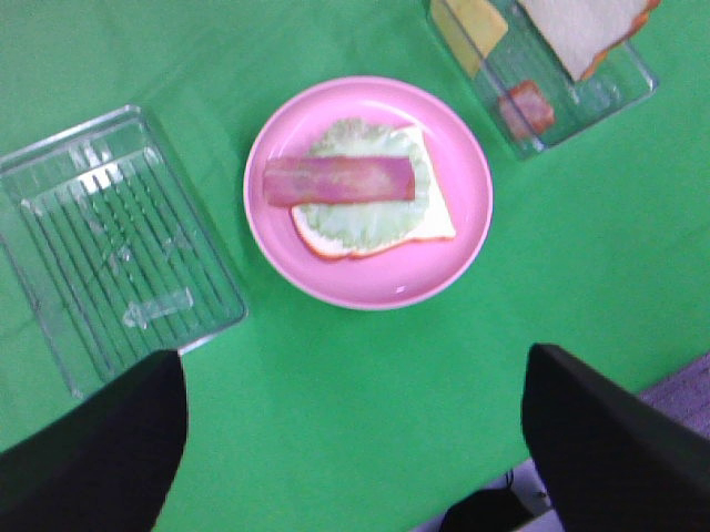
Q1. Is the plate's width bigger than 12 cm?
A1. Yes

Q2. Guess how far the bread slice @ (580, 28) is from the lens.
A2. 50.1 cm

